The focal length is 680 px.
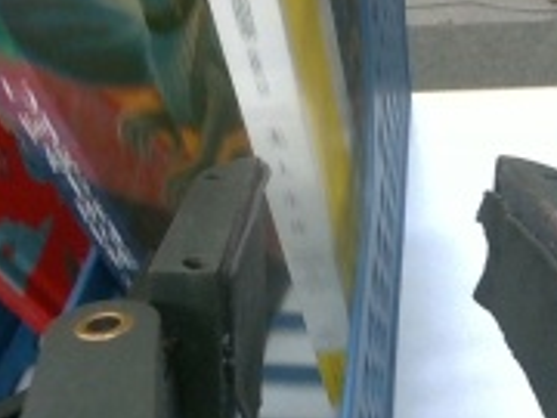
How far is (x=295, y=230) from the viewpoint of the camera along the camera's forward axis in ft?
0.55

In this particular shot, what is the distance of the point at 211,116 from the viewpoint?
9.05 inches

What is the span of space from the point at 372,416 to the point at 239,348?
0.426ft

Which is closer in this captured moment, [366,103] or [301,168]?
[301,168]

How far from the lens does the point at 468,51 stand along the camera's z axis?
1455 mm

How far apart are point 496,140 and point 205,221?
0.923 ft

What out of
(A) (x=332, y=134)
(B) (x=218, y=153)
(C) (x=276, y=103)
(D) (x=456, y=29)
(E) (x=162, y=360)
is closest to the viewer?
(E) (x=162, y=360)

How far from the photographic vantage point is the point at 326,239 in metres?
0.17

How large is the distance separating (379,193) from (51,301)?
0.386 feet

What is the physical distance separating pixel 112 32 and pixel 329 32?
0.201 feet

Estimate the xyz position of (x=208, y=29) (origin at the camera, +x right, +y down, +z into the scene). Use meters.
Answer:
(-0.023, -0.061, 0.225)

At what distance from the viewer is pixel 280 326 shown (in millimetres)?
284

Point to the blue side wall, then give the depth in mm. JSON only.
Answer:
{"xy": [375, 103], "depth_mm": 213}

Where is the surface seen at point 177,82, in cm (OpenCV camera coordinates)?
(-3.1, -4.0, 21.1)

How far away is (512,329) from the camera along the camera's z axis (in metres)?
0.09

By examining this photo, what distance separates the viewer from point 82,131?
0.17 m

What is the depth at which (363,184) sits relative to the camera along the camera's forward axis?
0.20m

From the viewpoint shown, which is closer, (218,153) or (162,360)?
(162,360)
